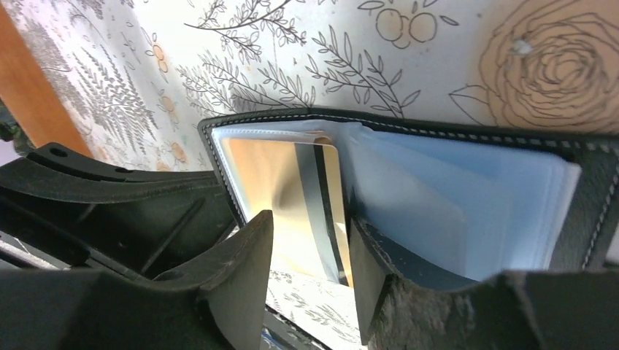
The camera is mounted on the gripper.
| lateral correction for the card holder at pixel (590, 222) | right |
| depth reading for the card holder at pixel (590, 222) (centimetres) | 8.6 |
